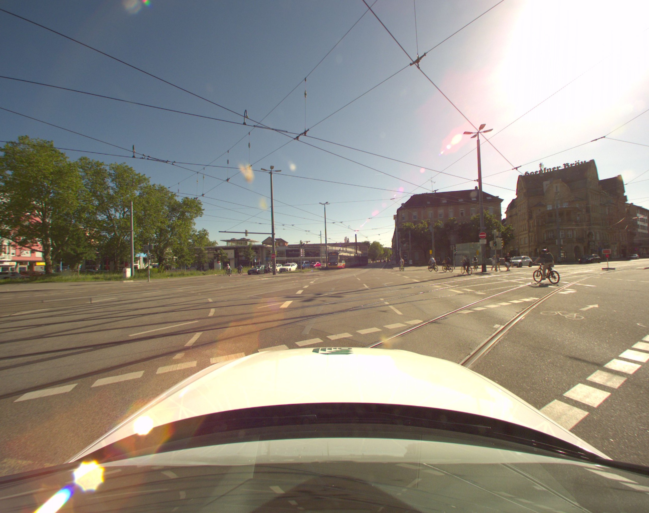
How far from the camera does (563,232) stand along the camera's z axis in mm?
56017

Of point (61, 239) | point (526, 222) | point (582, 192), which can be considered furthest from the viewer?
point (526, 222)

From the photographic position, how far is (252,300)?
9653 millimetres

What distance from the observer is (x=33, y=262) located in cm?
5032

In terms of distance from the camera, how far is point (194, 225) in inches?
2351

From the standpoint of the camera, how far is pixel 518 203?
261 feet

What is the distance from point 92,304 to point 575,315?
16302 millimetres

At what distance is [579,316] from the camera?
579 cm

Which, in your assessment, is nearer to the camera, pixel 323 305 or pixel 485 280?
pixel 323 305

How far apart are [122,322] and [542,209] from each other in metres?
84.3

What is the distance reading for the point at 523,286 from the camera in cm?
1163

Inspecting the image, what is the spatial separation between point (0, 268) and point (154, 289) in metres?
55.2

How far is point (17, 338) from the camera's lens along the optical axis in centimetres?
539

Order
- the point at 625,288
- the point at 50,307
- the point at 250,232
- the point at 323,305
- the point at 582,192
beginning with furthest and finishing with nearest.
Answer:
the point at 582,192 → the point at 250,232 → the point at 625,288 → the point at 50,307 → the point at 323,305

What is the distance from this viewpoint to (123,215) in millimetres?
44064

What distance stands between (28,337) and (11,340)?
0.77 ft

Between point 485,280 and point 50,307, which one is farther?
point 485,280

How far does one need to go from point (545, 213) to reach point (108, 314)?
82.8 m

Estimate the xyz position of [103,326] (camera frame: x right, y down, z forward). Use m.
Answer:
(-5.76, 1.79, 6.18)

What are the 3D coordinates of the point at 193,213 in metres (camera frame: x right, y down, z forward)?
(-31.89, -9.69, 57.15)

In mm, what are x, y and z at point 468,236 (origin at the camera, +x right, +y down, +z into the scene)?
(30789, -3993, 53438)

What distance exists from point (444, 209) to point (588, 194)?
124 feet

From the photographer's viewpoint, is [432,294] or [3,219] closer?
[432,294]
